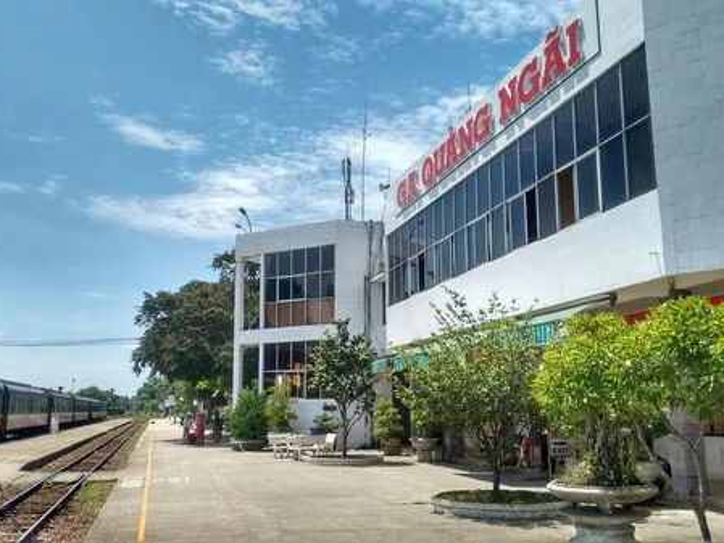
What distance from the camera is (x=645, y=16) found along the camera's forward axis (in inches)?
511

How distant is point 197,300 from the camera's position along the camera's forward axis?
135ft

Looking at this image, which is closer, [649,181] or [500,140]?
[649,181]

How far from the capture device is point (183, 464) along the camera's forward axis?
2268cm

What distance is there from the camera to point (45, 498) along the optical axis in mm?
16479

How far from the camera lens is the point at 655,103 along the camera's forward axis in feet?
41.6

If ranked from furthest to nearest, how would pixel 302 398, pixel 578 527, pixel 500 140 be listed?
1. pixel 302 398
2. pixel 500 140
3. pixel 578 527

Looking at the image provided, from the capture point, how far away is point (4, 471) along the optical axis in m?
21.8

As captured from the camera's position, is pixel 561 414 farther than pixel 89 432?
No

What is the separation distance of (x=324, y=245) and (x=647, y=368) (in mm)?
26171

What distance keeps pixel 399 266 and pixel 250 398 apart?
8242 millimetres

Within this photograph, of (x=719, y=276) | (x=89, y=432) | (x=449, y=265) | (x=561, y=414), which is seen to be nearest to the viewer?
(x=561, y=414)

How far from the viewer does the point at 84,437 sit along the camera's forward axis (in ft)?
145

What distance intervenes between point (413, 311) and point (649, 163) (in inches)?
505

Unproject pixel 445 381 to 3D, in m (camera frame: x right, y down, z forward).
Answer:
(1.36, 1.79, 12.32)

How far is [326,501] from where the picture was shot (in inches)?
541

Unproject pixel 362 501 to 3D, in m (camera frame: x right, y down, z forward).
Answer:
(0.00, 4.21, 13.71)

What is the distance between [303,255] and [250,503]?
20208 mm

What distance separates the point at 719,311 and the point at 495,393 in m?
5.86

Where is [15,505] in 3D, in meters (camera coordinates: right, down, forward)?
(-7.19, 4.85, 15.15)

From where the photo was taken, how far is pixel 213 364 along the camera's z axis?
39.5m

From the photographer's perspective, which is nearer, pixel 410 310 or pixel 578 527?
pixel 578 527

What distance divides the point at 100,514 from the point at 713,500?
10512mm
